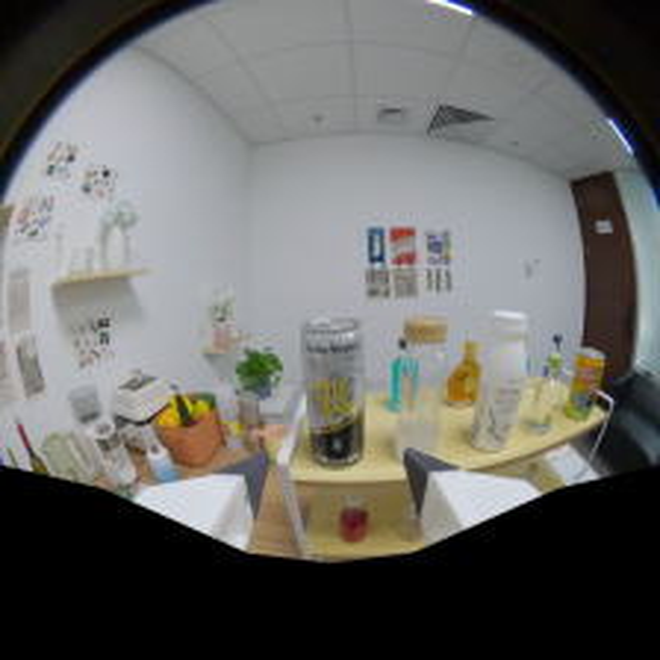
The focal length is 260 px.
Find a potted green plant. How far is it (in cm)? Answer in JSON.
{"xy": [260, 369], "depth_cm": 141.6}
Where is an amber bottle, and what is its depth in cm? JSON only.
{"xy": [464, 375], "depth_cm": 32.0}
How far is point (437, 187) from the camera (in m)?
1.76
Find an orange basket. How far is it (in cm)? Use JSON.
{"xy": [190, 431], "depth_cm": 58.5}
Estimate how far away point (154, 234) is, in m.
0.87
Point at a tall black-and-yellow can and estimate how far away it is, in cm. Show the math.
Pixel: (334, 393)
Opposite edges: (307, 391), (363, 391)
Apparent span = 363 − 307 = 56 px
True span ≈ 4.8 cm
Distance = focal length × true span ÷ apparent span = 260 × 4.8 ÷ 56 = 22.3 cm
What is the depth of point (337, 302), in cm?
203.4
